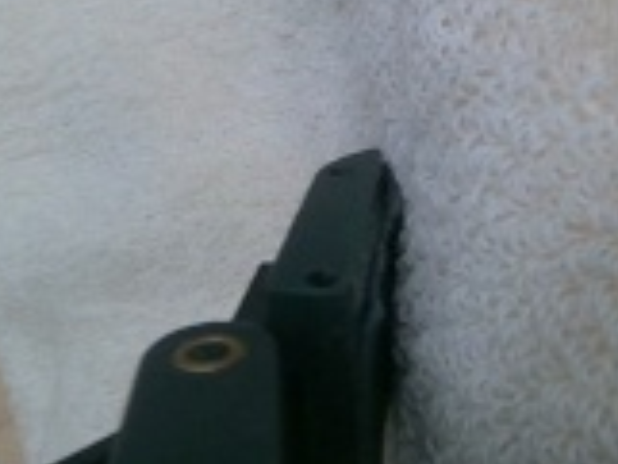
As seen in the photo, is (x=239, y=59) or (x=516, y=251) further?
(x=239, y=59)

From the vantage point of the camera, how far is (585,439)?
7.7 centimetres

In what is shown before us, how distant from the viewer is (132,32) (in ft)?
0.59

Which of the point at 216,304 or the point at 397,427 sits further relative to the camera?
the point at 216,304

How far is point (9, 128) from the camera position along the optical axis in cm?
18.0

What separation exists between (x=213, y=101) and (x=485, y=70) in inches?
3.89

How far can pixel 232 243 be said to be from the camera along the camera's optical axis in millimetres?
164

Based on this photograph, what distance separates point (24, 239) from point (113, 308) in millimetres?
22

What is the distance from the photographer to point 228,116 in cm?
17.2

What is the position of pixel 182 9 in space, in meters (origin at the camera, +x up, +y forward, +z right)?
(0.047, 0.179, -0.026)

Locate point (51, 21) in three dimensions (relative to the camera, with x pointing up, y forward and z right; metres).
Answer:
(0.045, 0.185, -0.053)

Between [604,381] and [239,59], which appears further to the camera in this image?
[239,59]

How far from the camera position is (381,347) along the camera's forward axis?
0.09 meters

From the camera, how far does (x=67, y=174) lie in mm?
176

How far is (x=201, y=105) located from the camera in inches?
6.86

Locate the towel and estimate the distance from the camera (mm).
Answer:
(600, 93), 77 mm

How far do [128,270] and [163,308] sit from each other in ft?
0.04

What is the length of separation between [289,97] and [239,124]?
0.038 feet
